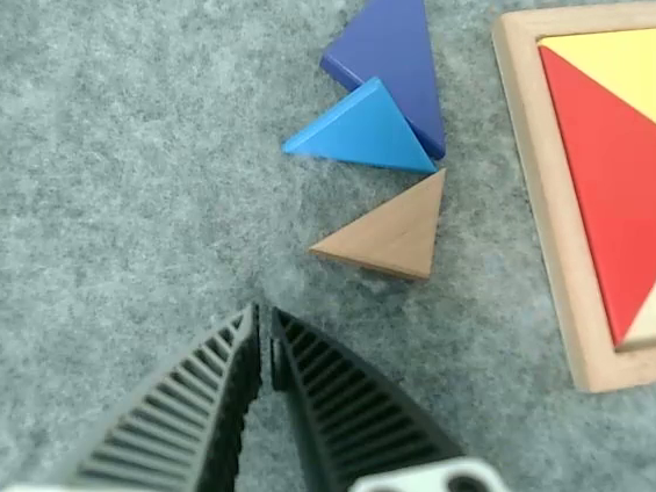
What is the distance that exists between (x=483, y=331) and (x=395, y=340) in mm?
26

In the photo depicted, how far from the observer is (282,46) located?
0.537 ft

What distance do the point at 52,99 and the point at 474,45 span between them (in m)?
0.130

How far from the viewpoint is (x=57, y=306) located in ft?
0.458

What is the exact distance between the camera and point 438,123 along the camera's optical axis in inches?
6.34

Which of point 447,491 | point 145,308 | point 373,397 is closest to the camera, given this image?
point 447,491

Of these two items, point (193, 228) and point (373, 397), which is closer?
point (373, 397)

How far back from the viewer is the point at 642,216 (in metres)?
0.157

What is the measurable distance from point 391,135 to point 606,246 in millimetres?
70

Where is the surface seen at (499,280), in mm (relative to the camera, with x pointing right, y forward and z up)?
(50, 153, -10)

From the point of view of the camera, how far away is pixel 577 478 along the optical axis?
142 millimetres

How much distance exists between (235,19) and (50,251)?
0.290ft

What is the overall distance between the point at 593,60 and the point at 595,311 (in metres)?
0.077

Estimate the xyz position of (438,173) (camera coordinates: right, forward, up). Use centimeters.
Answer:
(3.3, 15.7, 2.2)

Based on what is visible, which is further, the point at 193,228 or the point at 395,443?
the point at 193,228

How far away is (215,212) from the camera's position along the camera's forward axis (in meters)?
0.150

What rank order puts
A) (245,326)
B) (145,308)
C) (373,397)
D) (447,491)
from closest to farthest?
(447,491)
(373,397)
(245,326)
(145,308)

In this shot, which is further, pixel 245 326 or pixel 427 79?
pixel 427 79

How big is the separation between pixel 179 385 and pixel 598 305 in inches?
4.65

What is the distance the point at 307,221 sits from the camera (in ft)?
0.498

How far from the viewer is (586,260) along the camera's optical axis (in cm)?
15.6

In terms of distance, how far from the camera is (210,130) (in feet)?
0.509

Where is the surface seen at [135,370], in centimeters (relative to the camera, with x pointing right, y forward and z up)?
(-5.1, 13.8, -3.3)
